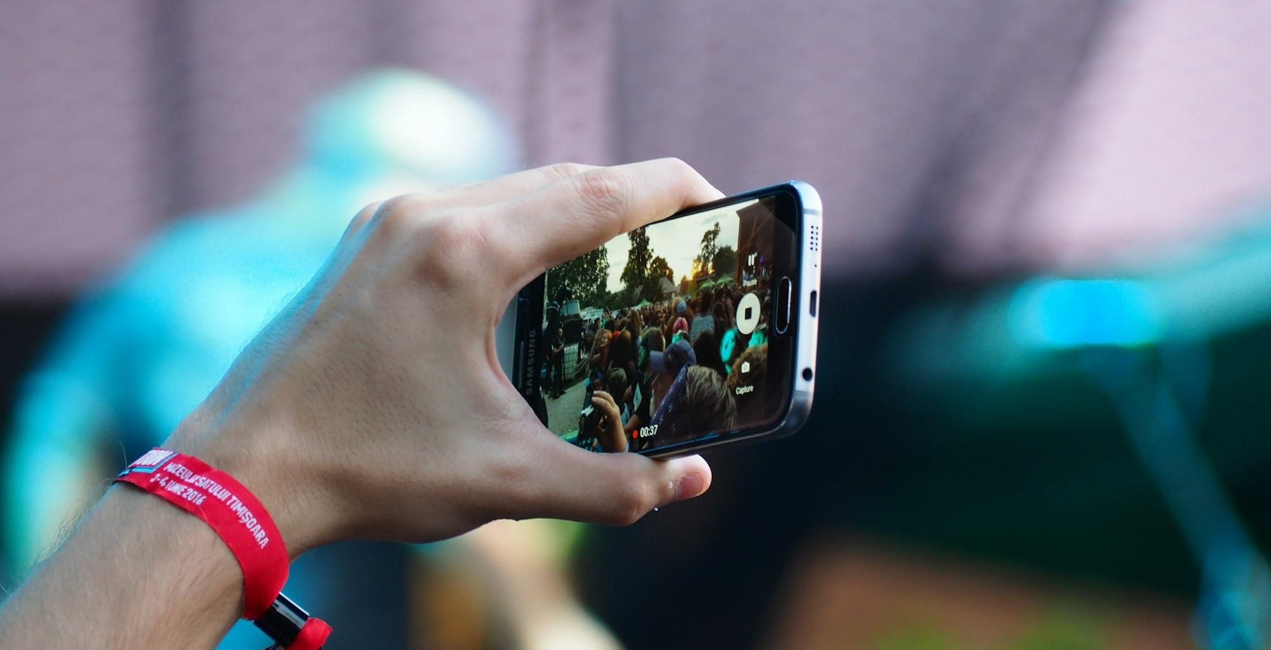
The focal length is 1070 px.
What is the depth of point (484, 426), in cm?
34.6
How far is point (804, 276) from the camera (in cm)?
36.4
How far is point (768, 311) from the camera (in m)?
0.370
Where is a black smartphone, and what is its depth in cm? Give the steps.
Pixel: (679, 329)
Endpoints: (526, 398), (818, 265)
Span in the image = sqrt((818 - 526)^2 + (398 - 265)^2) = 321 px
True span ≈ 11.8 cm
Depth = focal length * true span / span in the image = 1070 * 11.8 / 321 = 39.3 cm
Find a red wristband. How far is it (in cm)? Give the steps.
Pixel: (221, 517)
Endpoints: (151, 450), (283, 582)
Span in the image = sqrt((283 - 151)^2 + (582 - 450)^2) = 187 px
True span ≈ 5.5 cm
Depth = focal length * true span / span in the image = 1070 * 5.5 / 187 = 31.5 cm
